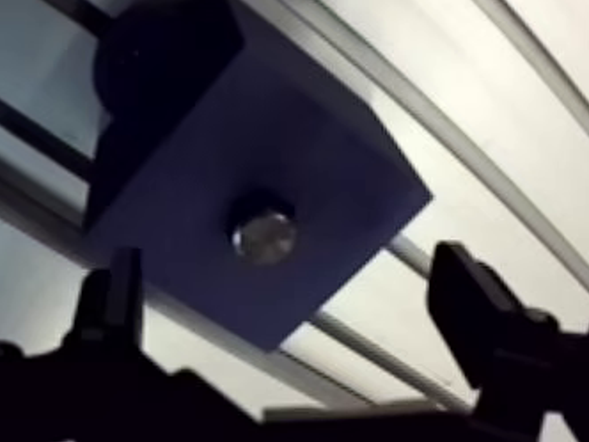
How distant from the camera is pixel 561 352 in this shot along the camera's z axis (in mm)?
132

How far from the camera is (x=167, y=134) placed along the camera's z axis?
17.8 centimetres

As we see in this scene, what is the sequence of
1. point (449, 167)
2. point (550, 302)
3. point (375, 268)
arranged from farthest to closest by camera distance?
point (550, 302), point (375, 268), point (449, 167)

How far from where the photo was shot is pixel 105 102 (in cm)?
22.6

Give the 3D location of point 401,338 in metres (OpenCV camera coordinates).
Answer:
(0.053, 0.057, 0.328)

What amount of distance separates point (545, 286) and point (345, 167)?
18.6 cm

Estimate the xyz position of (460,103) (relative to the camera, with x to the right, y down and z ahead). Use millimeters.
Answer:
(68, -46, 266)

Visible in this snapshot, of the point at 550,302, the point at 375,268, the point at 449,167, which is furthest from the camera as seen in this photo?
the point at 550,302

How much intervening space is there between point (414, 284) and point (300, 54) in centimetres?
13.1

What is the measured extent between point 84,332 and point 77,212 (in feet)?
0.481

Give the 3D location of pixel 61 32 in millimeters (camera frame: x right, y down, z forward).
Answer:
(-81, -66, 223)

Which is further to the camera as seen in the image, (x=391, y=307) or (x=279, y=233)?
(x=391, y=307)

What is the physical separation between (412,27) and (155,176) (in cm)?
12.1

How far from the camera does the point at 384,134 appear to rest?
0.223 m

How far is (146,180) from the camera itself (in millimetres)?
182

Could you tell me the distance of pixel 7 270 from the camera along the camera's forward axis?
0.257m

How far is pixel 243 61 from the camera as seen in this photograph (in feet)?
0.560

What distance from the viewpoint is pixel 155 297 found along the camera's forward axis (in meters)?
0.282

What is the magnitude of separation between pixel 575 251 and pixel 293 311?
0.182m

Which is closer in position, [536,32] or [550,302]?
[536,32]

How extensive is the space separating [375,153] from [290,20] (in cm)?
7.3

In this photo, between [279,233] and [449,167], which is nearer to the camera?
[279,233]

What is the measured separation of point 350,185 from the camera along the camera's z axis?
0.640 feet
